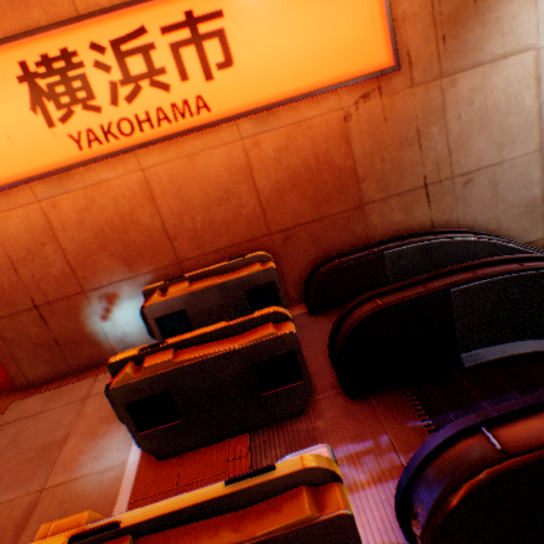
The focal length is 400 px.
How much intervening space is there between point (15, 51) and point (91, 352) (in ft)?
14.5

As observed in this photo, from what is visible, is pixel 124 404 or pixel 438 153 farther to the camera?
pixel 438 153

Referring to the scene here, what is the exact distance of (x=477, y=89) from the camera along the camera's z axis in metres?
5.66

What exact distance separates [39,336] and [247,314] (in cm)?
412

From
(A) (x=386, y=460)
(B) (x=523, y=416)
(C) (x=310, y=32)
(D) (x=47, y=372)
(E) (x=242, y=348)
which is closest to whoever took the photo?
(B) (x=523, y=416)

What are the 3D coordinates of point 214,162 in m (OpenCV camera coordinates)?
(-0.82, -1.59, 5.68)

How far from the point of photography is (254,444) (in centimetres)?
427

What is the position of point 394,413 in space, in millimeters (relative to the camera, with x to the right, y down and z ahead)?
(1234, 1405, 4042)

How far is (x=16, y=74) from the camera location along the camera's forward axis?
4846 millimetres

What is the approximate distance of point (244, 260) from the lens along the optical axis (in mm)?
5793

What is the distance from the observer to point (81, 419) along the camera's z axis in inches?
219

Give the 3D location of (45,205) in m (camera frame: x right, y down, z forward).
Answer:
(-3.22, -0.97, 5.66)

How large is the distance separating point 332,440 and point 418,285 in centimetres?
184

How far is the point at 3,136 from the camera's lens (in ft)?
16.7

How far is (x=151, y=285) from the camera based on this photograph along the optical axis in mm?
5844

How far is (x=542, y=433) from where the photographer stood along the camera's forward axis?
7.82 ft

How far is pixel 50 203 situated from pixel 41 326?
200cm

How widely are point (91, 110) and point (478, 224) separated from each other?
610 cm

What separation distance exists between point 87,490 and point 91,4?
223 inches

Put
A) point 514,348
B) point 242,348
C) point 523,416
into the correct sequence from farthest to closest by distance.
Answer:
point 514,348, point 242,348, point 523,416

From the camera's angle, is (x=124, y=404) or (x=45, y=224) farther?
(x=45, y=224)

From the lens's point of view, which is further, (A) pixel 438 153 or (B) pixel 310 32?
(A) pixel 438 153

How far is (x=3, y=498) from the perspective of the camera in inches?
183
